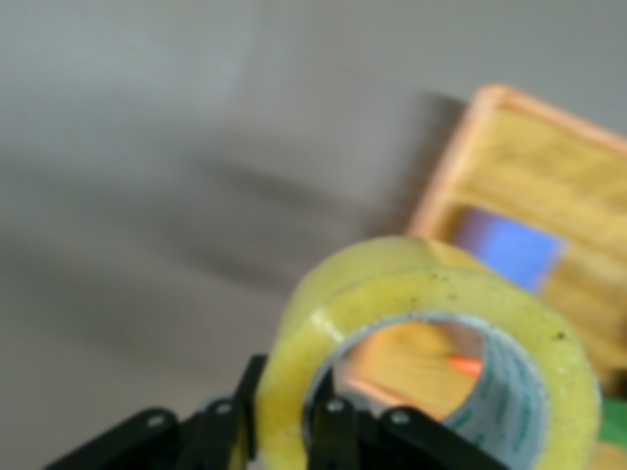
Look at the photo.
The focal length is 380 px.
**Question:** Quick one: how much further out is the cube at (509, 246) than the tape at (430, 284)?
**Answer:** ~20 cm

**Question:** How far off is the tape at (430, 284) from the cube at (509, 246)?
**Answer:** ~23 cm

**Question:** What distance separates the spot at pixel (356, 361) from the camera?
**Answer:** ~34 cm

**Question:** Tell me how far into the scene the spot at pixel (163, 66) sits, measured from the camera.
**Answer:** ~36 cm

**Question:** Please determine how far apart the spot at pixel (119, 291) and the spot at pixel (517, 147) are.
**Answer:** ~42 cm

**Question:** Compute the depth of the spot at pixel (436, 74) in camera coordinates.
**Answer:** ~34 cm

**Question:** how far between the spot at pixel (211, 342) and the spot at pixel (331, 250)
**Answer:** ~17 cm

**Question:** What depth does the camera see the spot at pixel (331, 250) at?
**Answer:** ~39 cm

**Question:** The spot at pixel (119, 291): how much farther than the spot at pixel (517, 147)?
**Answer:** ~9 cm

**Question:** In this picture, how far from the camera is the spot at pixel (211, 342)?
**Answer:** ~42 cm

